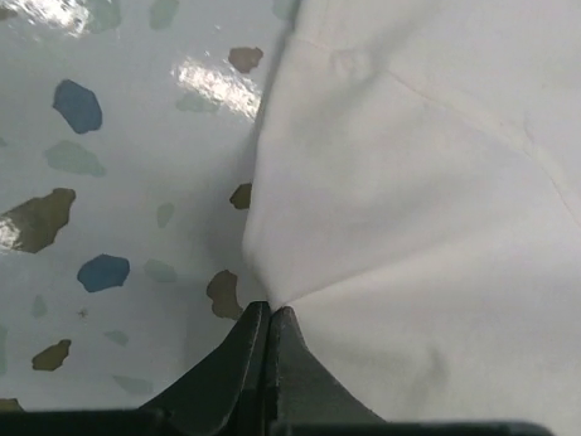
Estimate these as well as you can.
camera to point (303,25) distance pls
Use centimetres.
16.3
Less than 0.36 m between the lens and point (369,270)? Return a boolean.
true
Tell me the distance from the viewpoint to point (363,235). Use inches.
7.1
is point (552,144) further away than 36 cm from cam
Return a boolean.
false
